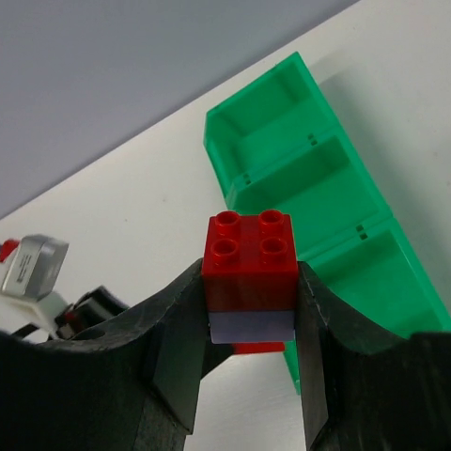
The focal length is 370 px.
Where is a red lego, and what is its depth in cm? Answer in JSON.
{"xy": [251, 265], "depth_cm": 12.6}
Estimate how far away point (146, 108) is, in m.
0.624
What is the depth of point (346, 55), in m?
0.507
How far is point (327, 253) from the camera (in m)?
0.370
